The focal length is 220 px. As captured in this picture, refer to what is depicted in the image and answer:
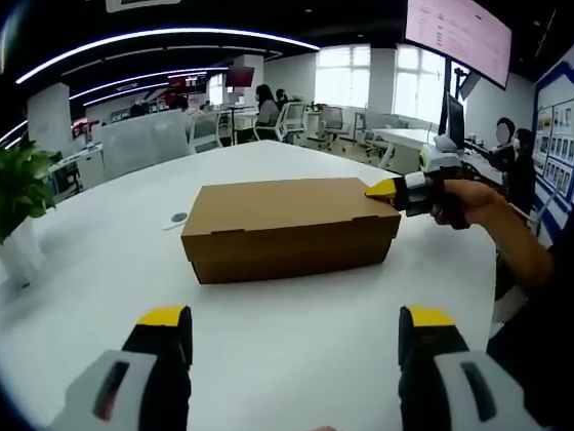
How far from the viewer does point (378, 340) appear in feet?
0.69

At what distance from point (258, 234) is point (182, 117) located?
0.97 meters

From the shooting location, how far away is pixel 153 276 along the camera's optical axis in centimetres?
28.7

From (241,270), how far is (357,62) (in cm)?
589.5

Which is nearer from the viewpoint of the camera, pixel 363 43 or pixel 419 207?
pixel 419 207

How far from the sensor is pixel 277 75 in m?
5.98

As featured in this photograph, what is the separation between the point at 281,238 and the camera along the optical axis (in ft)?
0.87

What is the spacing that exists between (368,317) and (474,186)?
26.1cm

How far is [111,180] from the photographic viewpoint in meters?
0.72

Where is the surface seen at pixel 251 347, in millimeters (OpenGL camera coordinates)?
(-40, -147, -208)

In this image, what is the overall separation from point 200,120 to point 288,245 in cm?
242.5

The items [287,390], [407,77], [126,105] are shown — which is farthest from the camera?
[126,105]

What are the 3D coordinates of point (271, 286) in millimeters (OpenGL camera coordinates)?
(-22, -99, -291)

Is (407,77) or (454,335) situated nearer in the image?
(454,335)

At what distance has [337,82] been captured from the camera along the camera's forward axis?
15.927 ft

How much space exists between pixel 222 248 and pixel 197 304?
8.7 cm

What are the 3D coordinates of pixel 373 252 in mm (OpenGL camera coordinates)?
(133, -58, -311)

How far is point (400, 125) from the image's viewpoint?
405.6 centimetres

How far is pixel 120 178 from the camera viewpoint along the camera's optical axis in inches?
27.36

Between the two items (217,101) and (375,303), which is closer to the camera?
(375,303)

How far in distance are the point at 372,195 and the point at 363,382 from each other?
262 millimetres

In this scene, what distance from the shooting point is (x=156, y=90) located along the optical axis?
4727 mm

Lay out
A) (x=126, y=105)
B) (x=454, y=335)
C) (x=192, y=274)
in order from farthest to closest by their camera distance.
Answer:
(x=126, y=105) > (x=192, y=274) > (x=454, y=335)
